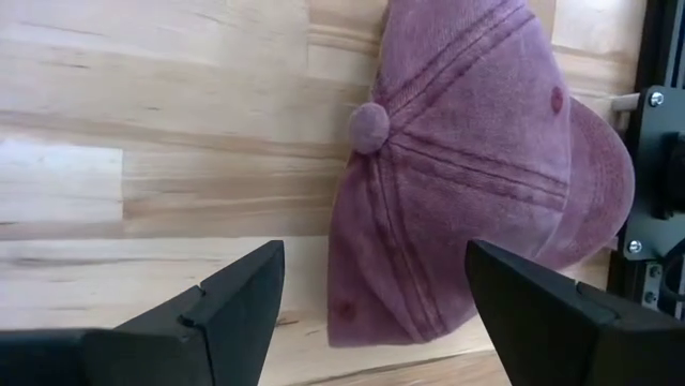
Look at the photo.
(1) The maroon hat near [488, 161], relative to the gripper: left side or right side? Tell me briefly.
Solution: Looks like right.
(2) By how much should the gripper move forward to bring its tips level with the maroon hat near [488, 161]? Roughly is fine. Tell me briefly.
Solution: 27 millimeters along the approach axis.
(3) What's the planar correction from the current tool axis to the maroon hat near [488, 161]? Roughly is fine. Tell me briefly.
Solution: Shift 40 millimeters right and 22 millimeters up.
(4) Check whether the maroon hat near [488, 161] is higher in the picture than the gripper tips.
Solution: Yes.
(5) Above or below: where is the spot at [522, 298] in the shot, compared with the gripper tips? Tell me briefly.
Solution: In the shot, the spot at [522, 298] is below the gripper tips.
